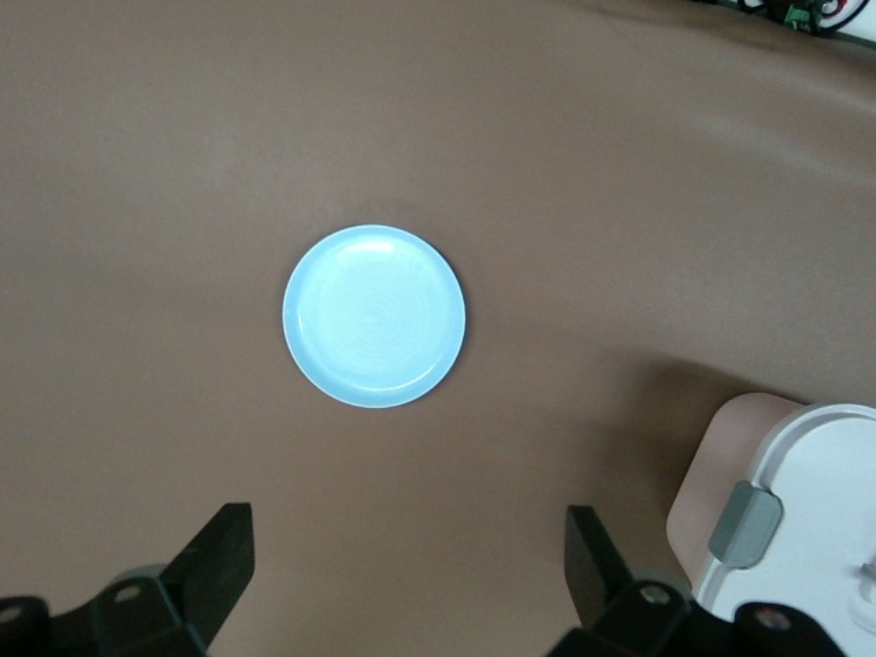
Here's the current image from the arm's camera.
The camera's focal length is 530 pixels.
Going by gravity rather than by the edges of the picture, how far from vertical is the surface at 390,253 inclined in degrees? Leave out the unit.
83
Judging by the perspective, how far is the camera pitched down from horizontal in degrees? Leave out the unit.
83
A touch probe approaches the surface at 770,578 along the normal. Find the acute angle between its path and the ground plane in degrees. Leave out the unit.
88
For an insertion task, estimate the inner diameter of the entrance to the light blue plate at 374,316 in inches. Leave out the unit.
7
